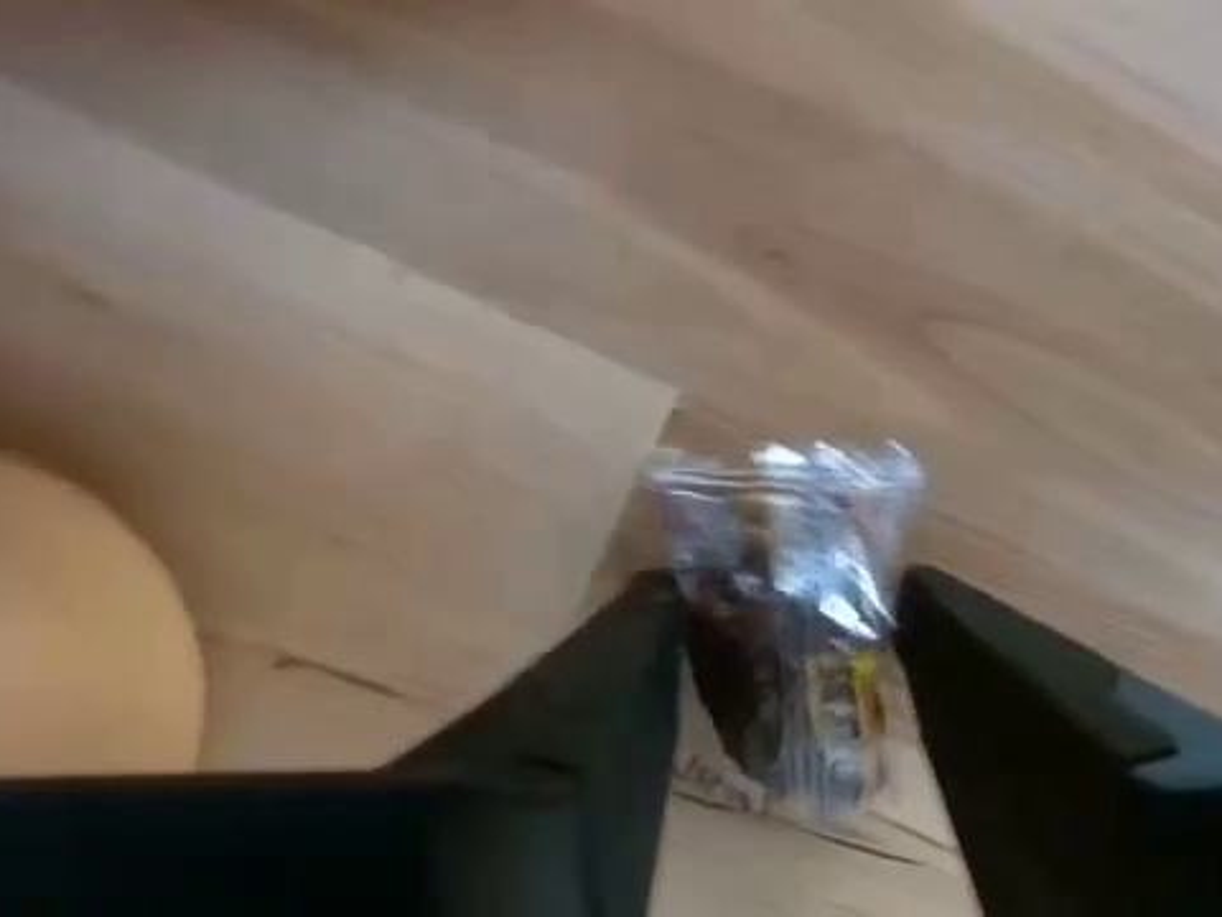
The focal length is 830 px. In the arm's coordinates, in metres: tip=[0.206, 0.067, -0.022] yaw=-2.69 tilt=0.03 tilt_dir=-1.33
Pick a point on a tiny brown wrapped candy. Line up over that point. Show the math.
Tiny brown wrapped candy: pixel (785, 612)
Spot straight below the gripper: (809, 600)
Gap right in the image ~ -0.004 m
Gap up in the image ~ 0.005 m
Image right, in the arm's axes = (cos(yaw), sin(yaw)) = (cos(-2.69), sin(-2.69)) = (-0.900, -0.436)
Image up, in the arm's axes = (-sin(yaw), cos(yaw)) = (0.436, -0.900)
Move = gap right * image right + gap up * image up = -0.004 * (-0.900, -0.436) + 0.005 * (0.436, -0.900) = (0.006, -0.003) m
Goal = tip + move = (0.206, 0.067) + (0.006, -0.003) = (0.212, 0.064) m
Length of the move = sqrt(0.006**2 + (-0.003)**2) = 0.007 m
Already lined up (within 0.02 m)? 0.007 < 0.02, so yes
